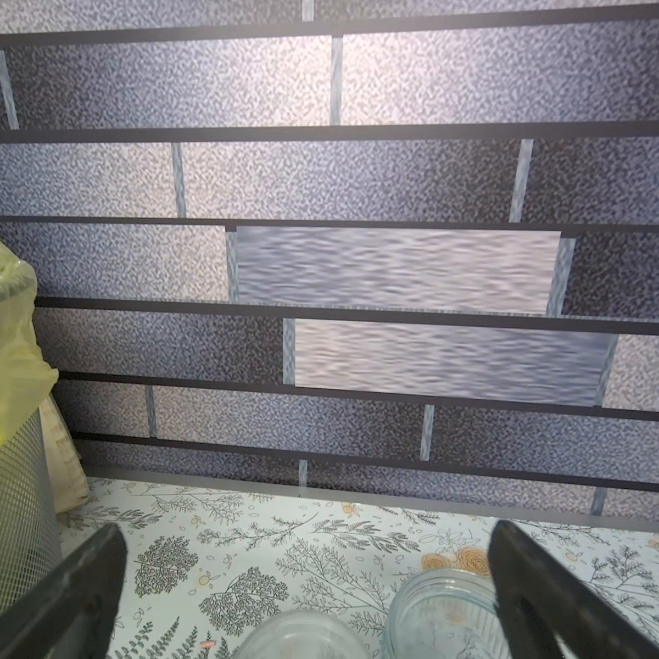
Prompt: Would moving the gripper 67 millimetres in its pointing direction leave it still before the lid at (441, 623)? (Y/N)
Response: N.

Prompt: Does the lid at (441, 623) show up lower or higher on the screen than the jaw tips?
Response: The lid at (441, 623) is lower in the photo.

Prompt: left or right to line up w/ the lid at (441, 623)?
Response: I'd say right.

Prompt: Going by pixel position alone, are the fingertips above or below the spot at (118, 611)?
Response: In the photo, the fingertips are above the spot at (118, 611).

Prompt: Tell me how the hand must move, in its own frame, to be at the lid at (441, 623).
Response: You'd move 70 millimetres to the right, 120 millimetres down and 45 millimetres forward.

